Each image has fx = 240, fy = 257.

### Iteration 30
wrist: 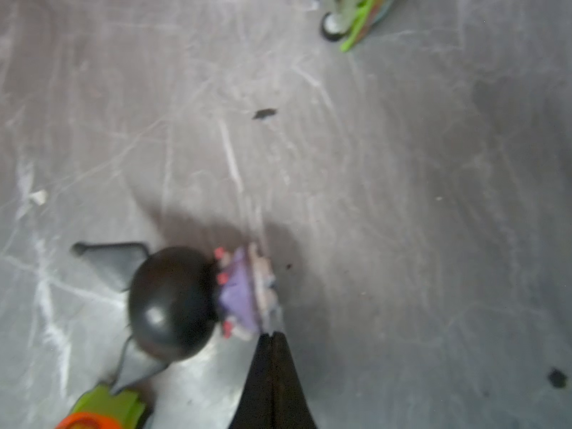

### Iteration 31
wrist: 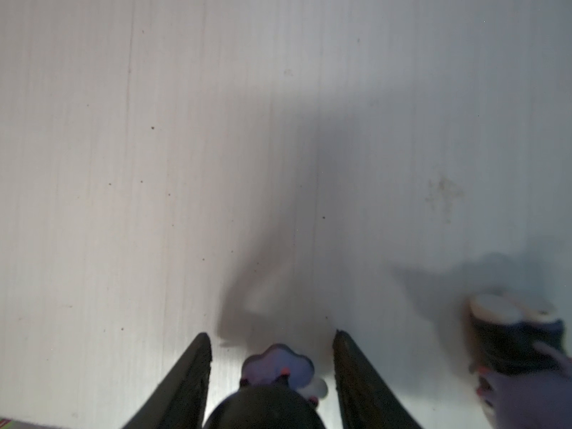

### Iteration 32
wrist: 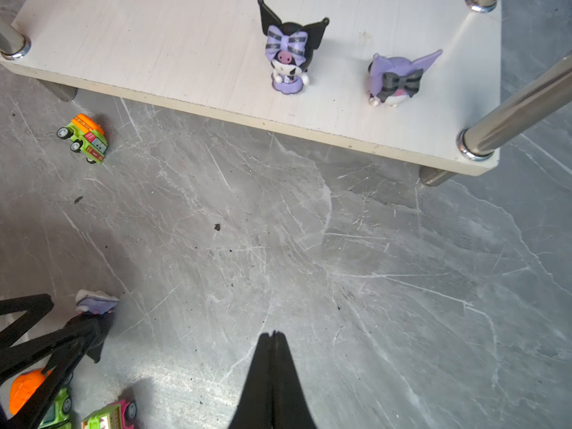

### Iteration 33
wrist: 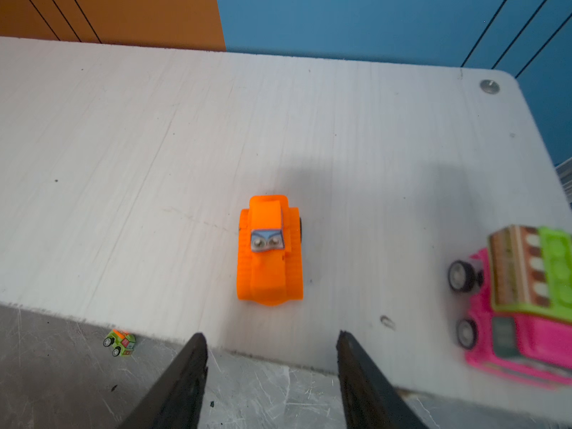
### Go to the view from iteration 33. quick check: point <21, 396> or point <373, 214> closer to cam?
point <373, 214>

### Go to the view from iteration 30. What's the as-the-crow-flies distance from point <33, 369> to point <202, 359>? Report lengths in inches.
3.1

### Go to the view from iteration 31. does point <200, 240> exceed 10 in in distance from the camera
nope

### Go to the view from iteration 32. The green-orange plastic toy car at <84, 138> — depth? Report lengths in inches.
9.9

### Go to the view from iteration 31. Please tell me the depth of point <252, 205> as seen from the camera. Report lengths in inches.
4.0

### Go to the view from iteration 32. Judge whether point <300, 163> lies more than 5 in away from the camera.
yep

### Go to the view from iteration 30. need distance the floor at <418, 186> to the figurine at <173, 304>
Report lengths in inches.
4.3

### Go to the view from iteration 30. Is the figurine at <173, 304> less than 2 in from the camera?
nope

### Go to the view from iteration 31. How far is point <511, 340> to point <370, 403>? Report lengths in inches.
2.1

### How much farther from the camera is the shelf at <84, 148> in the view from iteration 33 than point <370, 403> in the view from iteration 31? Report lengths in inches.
3.4

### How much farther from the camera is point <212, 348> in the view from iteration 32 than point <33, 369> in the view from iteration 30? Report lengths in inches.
5.2

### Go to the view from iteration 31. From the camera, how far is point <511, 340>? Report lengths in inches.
3.3

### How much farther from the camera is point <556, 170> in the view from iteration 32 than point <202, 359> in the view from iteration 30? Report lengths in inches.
7.1

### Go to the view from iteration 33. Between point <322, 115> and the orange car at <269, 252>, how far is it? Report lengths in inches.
4.2

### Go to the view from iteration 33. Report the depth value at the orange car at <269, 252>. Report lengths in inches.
3.9

